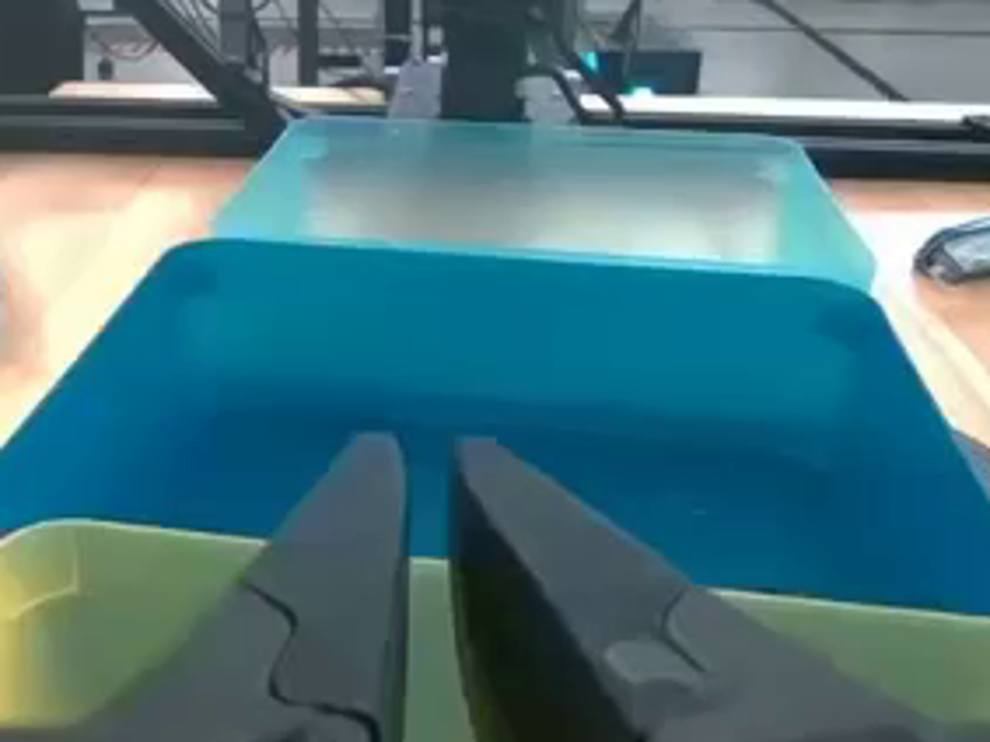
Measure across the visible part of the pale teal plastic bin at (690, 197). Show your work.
True span ≈ 25.5 cm
Edges: (254, 168), (840, 213)
Span in the image = √((840 − 254)² + (213 − 168)²) = 588 px
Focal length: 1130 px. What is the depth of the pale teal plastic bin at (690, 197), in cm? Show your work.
Distance from the camera = focal length × true span ÷ span in the image = 1130 × 25.5 ÷ 588 = 49.0 cm
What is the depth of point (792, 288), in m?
0.40
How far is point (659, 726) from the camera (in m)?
0.06
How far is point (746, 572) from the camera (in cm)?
36.1
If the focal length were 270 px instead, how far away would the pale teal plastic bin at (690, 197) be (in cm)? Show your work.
Distance from the camera = focal length × true span ÷ span in the image = 270 × 25.5 ÷ 588 = 11.7 cm
